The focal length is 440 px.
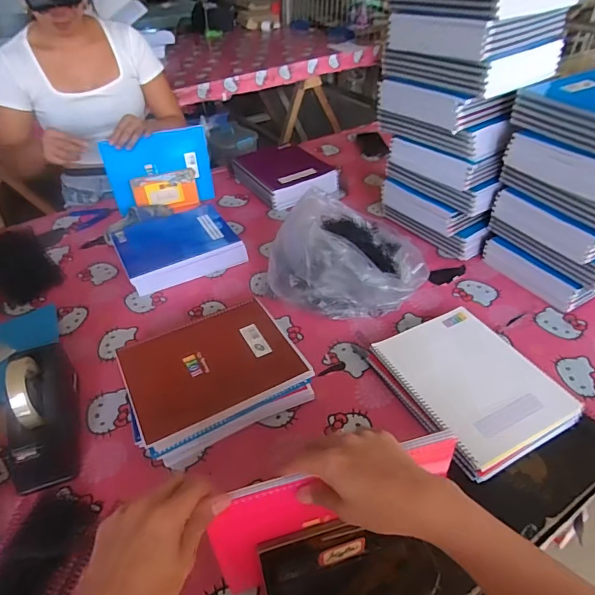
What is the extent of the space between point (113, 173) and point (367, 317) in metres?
0.756

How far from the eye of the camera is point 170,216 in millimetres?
1203

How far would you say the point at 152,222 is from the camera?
117.2cm

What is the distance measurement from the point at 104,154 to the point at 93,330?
0.477m

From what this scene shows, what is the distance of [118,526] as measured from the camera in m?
0.353

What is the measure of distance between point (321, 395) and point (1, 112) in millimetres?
1177

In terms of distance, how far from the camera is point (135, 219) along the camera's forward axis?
1.145 meters

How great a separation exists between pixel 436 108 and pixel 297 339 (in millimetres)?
525

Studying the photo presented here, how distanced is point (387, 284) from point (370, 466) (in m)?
0.496

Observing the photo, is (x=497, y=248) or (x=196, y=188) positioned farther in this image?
(x=196, y=188)

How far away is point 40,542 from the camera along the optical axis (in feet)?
1.832

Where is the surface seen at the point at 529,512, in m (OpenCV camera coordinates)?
(0.310, 0.288, 0.594)

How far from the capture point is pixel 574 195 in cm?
77.6

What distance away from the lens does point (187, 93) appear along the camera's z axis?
231.3cm

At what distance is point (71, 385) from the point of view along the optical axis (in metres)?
0.717

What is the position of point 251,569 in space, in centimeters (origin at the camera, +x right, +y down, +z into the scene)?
(-5.3, 31.5, 51.3)

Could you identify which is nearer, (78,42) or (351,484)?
(351,484)

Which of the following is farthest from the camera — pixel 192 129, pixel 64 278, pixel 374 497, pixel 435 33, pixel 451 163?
pixel 192 129

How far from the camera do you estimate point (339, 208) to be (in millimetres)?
967

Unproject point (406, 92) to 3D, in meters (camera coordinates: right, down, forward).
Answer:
(0.222, -0.418, 0.903)

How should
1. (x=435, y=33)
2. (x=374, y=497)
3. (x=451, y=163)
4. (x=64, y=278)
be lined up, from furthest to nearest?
(x=64, y=278) → (x=451, y=163) → (x=435, y=33) → (x=374, y=497)

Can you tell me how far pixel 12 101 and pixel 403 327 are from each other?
115.5 cm
